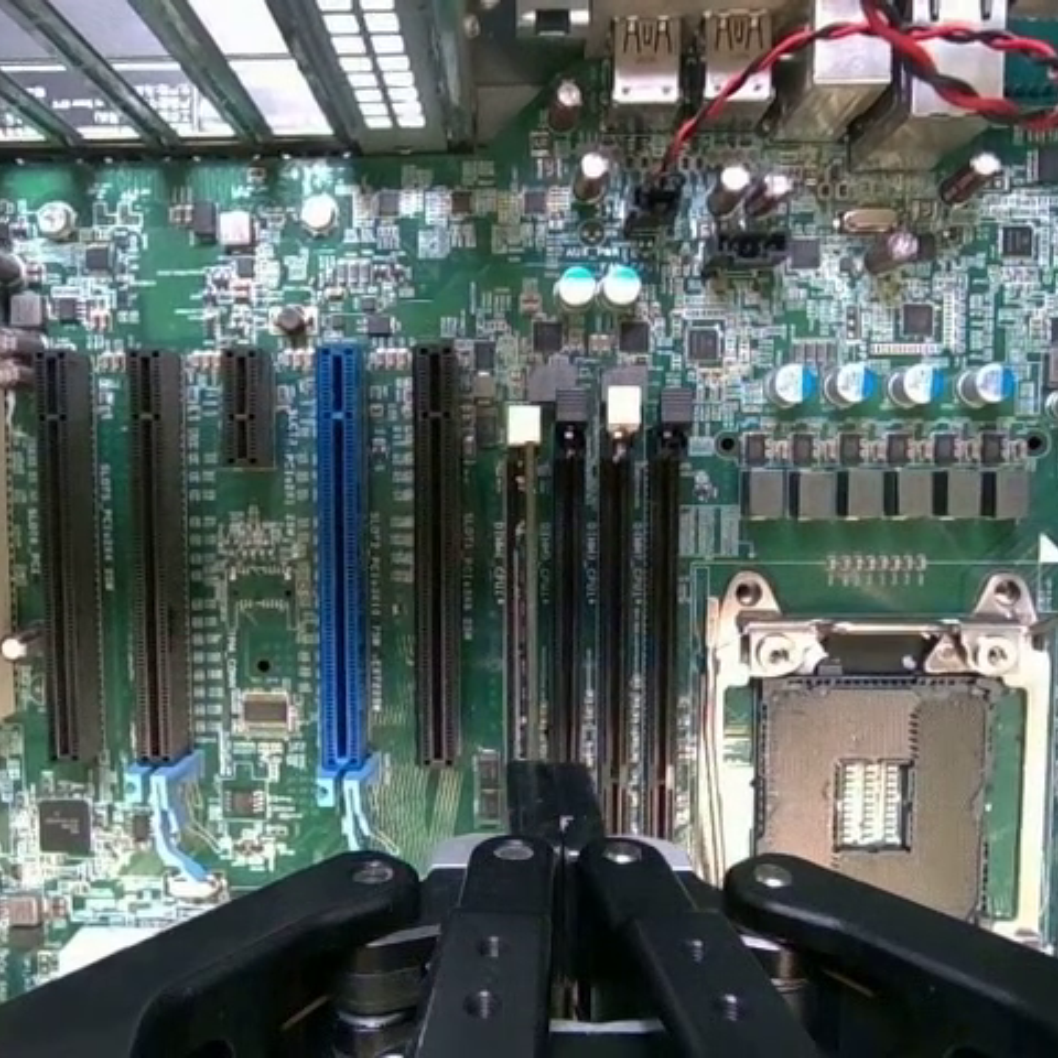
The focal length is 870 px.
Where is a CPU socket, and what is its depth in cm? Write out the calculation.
Position in the image: (873, 748)
Edges: (703, 742), (1050, 758)
Apparent size = √((1050 − 703)² + (758 − 742)²) = 347 px
Real size ≈ 7.7 cm
Depth = focal length × real size ÷ apparent size = 870 × 7.7 ÷ 347 = 19.3 cm
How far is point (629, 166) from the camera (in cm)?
18.5
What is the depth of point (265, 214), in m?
0.189
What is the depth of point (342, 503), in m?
0.185
